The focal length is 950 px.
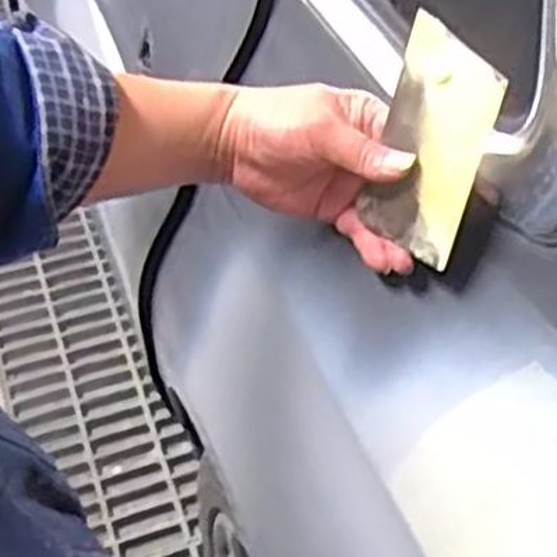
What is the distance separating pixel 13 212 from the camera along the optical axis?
492 millimetres

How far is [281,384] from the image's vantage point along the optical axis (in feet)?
2.090

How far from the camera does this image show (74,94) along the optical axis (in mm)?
490

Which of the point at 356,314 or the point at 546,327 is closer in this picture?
the point at 546,327

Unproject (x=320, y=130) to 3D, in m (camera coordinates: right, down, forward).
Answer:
(0.023, -0.081, 0.521)

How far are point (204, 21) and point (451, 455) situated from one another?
18.96 inches

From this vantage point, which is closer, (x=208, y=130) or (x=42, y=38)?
(x=42, y=38)

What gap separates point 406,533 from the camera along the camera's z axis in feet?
1.710

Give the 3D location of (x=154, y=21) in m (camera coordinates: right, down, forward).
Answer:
(-0.109, -0.226, 0.847)

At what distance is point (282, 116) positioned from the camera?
21.09 inches

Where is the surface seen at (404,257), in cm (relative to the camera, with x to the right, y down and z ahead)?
(7.0, -1.2, 52.4)

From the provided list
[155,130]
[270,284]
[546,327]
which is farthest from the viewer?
[270,284]

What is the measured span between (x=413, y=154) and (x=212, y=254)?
0.230m

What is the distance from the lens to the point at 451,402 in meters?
0.508

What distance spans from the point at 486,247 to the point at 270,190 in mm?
133

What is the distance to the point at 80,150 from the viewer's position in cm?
49.1

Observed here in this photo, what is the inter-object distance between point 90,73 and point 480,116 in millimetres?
203

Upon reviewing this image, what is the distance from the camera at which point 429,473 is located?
0.512 m

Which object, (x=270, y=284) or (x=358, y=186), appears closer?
(x=358, y=186)

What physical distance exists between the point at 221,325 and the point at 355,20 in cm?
24.0

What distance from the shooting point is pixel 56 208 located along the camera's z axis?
50.6cm

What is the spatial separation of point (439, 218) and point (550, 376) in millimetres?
101

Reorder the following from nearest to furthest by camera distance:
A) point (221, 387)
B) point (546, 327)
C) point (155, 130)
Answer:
point (546, 327), point (155, 130), point (221, 387)
